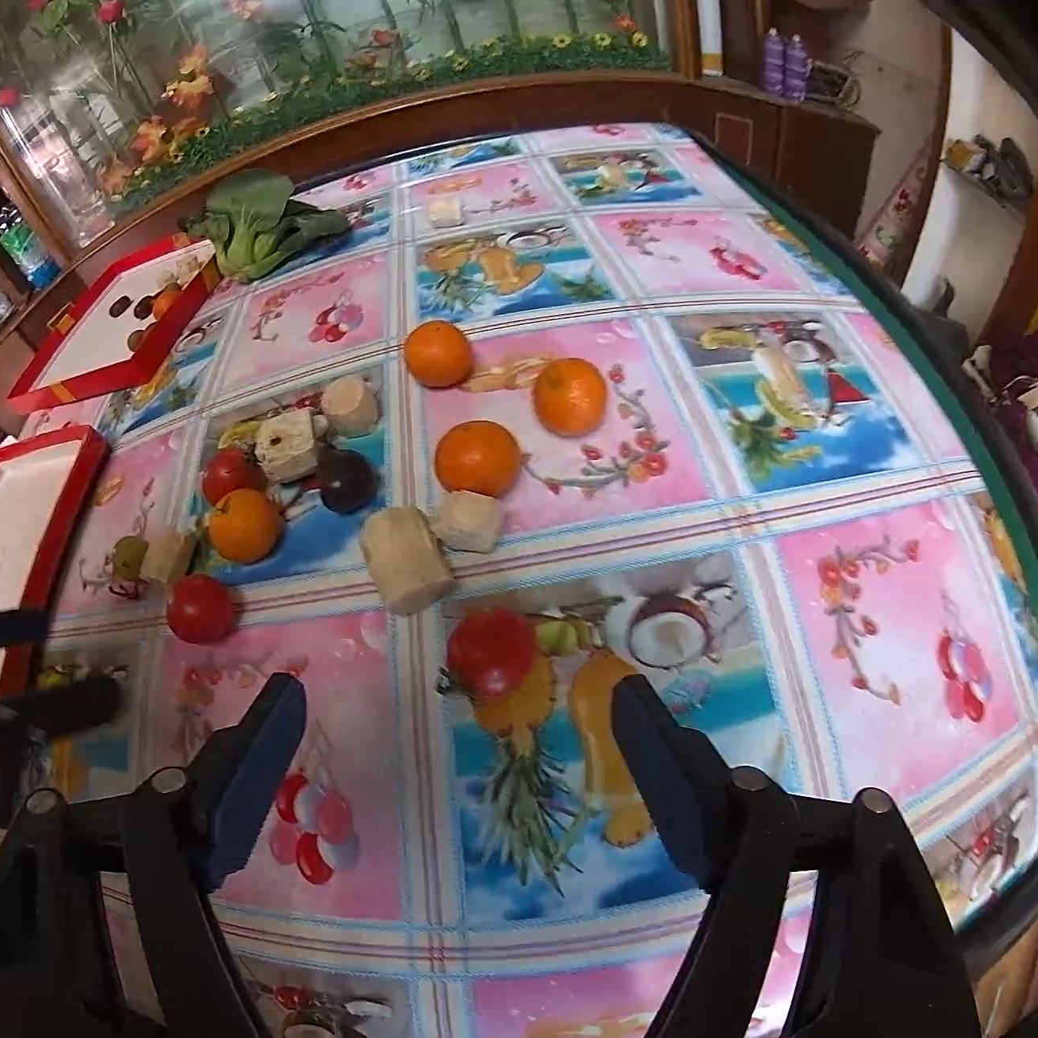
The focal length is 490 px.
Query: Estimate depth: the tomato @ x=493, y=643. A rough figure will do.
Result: 16 centimetres
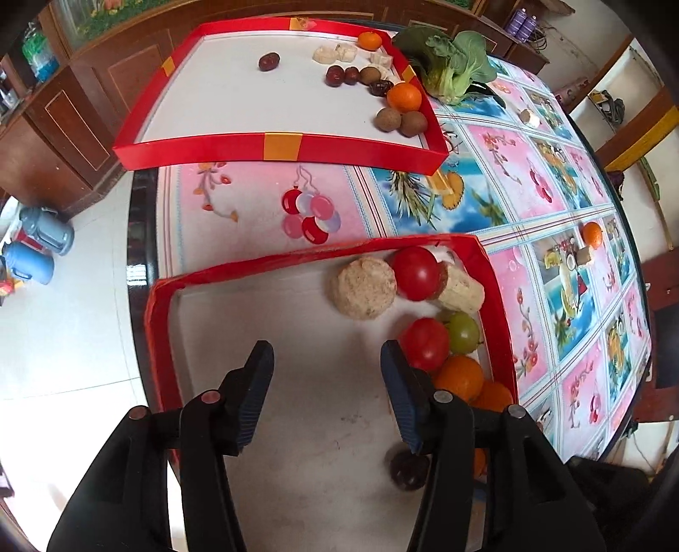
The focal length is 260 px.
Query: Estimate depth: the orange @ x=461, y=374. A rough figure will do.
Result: 13 centimetres
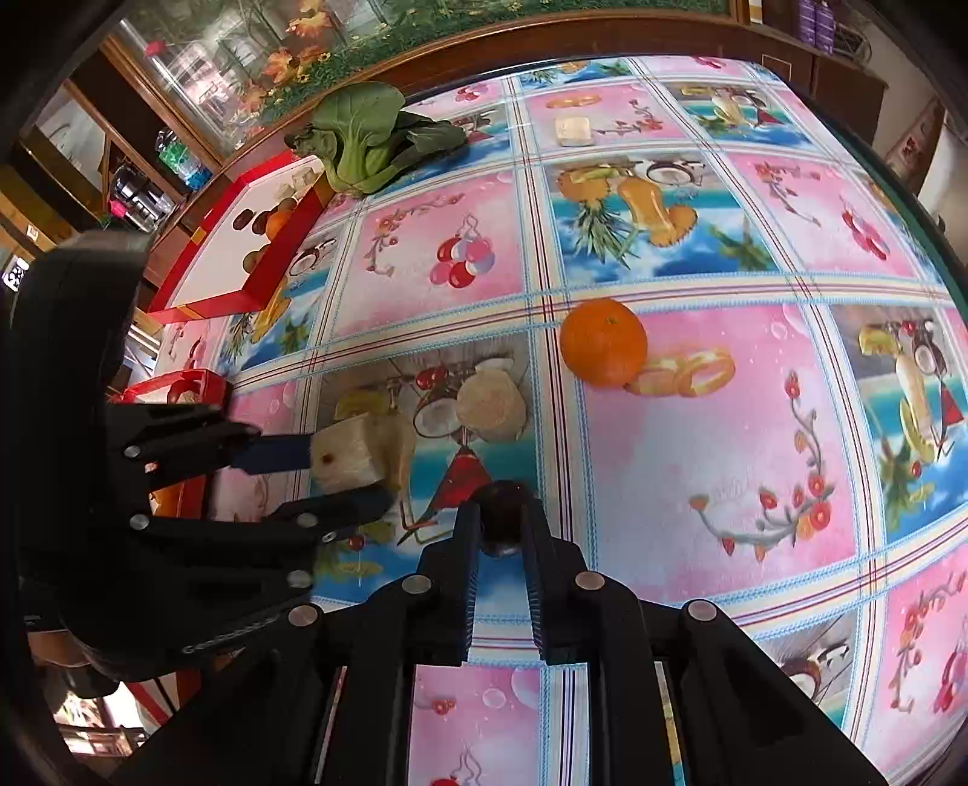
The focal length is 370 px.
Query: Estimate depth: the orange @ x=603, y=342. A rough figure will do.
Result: 13 centimetres
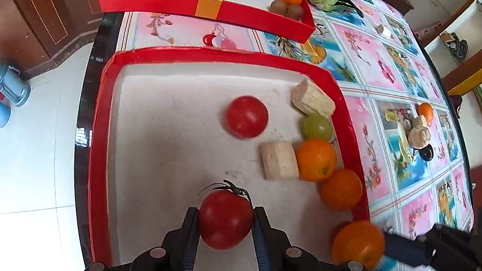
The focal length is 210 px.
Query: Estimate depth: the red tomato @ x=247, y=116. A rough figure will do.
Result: 14 centimetres
